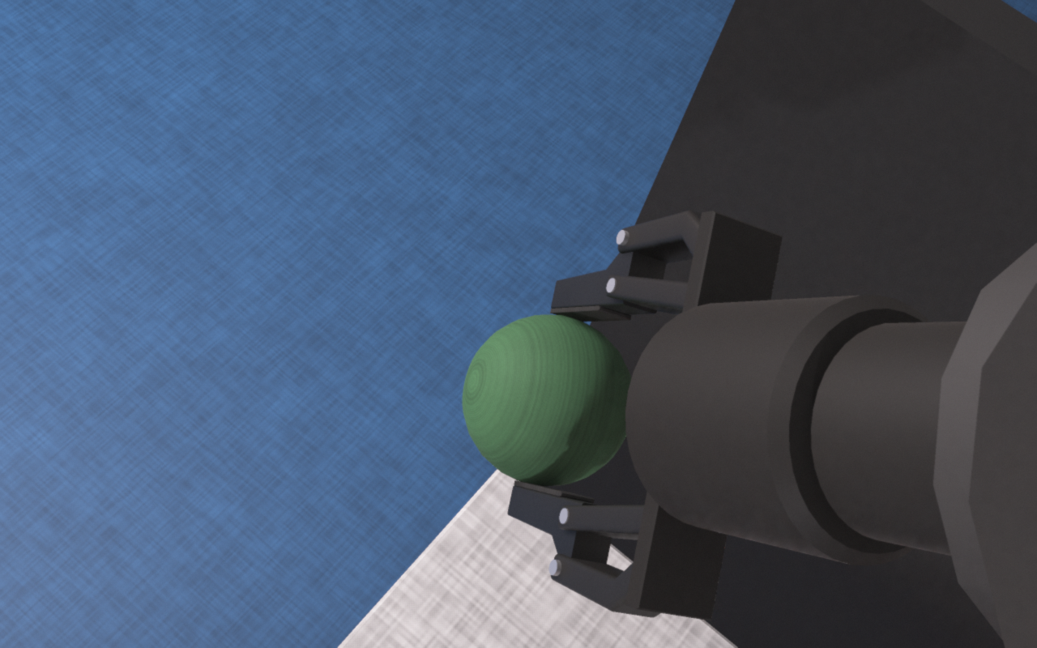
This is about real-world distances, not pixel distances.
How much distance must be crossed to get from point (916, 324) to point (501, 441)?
0.156m

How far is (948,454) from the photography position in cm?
17.3

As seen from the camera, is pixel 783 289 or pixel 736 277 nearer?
pixel 736 277

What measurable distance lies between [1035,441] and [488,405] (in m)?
0.217

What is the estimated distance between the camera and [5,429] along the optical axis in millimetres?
1200

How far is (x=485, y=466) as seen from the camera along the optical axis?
1.268m

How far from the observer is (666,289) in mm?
305

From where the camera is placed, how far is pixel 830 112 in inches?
14.81

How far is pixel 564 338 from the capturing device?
1.143ft

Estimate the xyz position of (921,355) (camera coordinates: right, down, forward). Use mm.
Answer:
(75, 6, 205)

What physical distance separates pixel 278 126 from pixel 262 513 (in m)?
0.528

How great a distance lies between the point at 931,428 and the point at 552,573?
0.149m

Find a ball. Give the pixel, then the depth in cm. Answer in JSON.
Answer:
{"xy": [547, 400], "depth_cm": 33.9}

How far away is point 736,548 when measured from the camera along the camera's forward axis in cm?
62.6

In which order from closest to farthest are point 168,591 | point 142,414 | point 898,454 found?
1. point 898,454
2. point 168,591
3. point 142,414

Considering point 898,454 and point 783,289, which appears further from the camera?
point 783,289

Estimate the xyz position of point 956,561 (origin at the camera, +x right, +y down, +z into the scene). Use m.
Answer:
(0.070, 0.038, 0.176)

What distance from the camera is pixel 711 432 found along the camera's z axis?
241 millimetres
